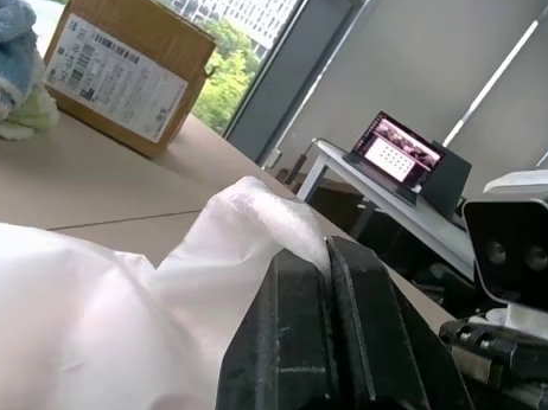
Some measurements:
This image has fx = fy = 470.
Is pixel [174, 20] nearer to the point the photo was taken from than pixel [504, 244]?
No
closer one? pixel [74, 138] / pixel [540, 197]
Pixel [540, 197]
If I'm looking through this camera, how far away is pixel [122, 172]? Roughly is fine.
42 cm
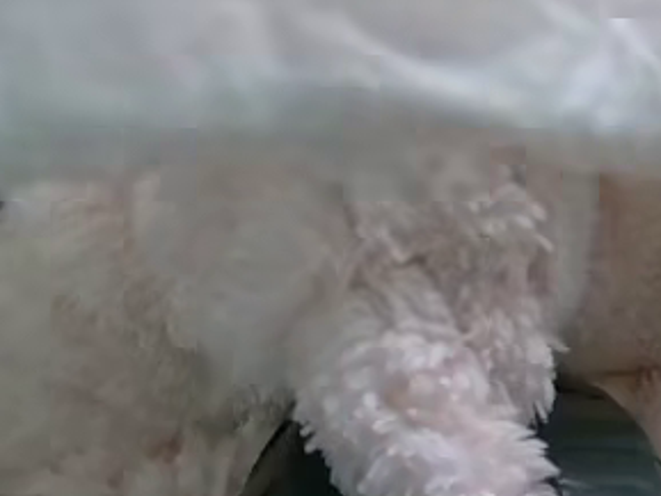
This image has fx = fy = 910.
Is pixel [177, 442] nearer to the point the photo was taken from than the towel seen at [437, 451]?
No
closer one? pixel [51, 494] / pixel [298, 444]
Pixel [298, 444]
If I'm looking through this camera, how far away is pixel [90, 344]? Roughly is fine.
10 cm
